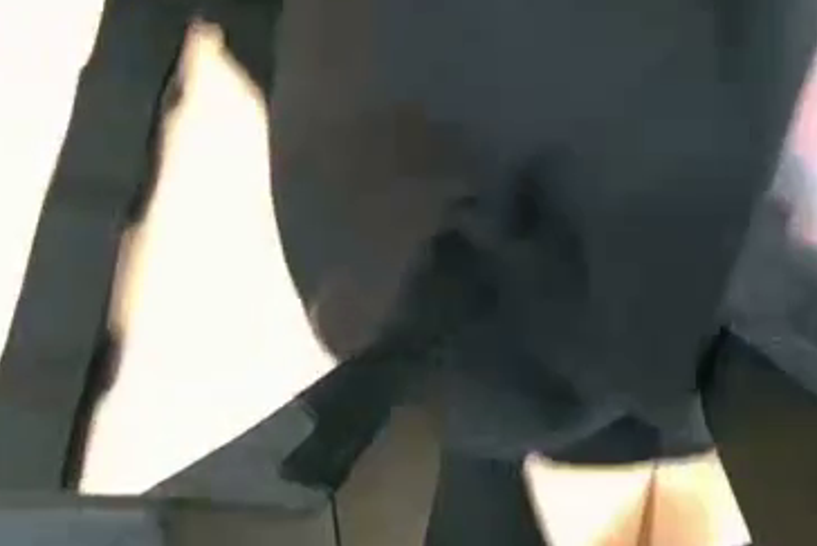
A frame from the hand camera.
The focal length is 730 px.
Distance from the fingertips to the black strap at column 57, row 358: 206 mm.
